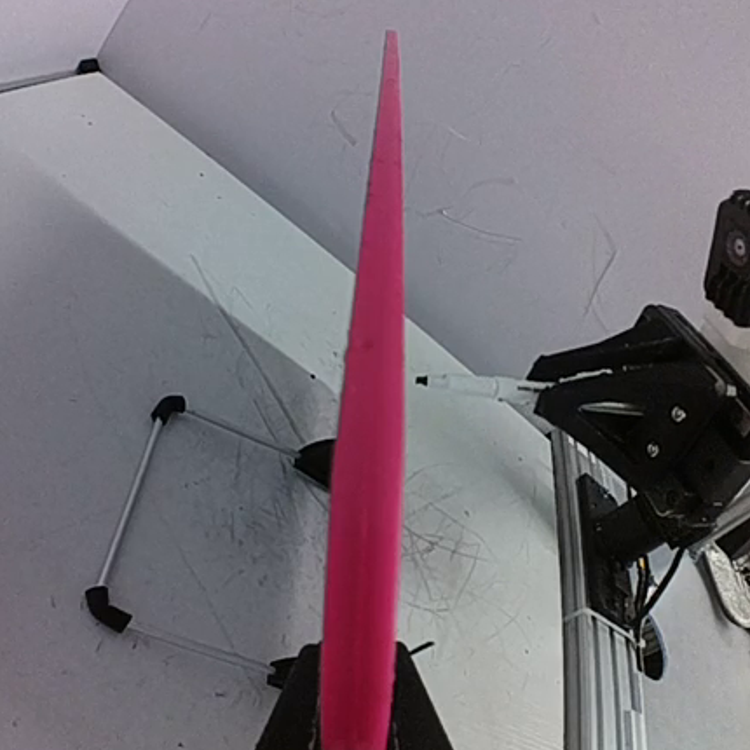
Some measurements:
the white marker seen at (506, 389) camera depth ... 24.0 cm
the white marker seen at (506, 389) sideways correction ... right: 6.0 cm
